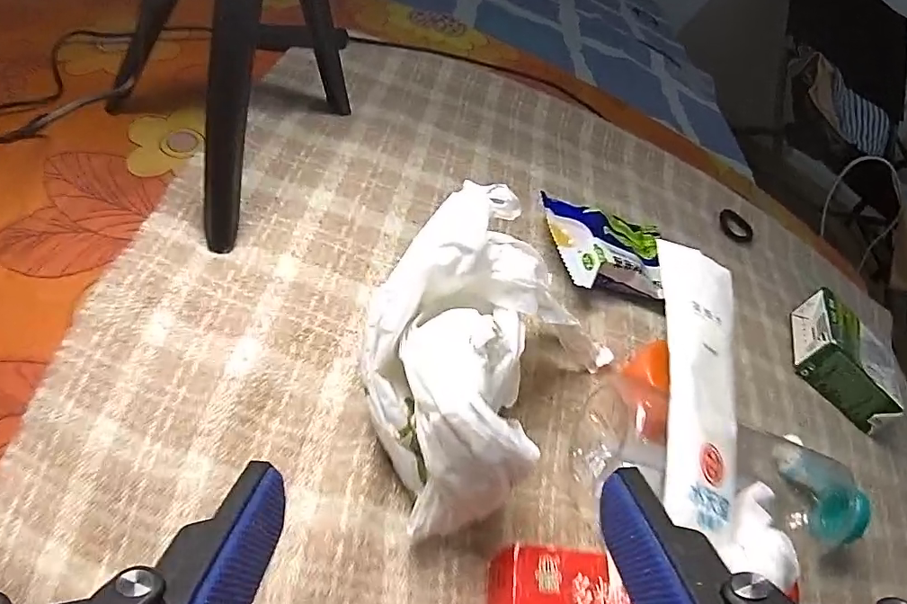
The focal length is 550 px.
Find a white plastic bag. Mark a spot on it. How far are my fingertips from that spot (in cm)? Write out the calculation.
Where the fingertips would meet: pixel (436, 475), depth ≈ 13.1 cm
White plastic bag: pixel (454, 339), depth ≈ 17.4 cm
Ahead = object depth - fingertip depth = 17.4 - 13.1 = 4.3 cm
Right of the fingertips ≈ 0.6 cm
Down from the fingertips ≈ -3.2 cm
Total distance = √(ahead² + right² + down²) = √(4.3² + 0.6² + (-3.2)²) = 5.4 cm
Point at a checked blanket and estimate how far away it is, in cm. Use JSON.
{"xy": [273, 392], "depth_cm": 20.2}
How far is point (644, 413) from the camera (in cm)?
23.4
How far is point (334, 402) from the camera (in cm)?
20.8
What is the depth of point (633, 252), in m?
0.316
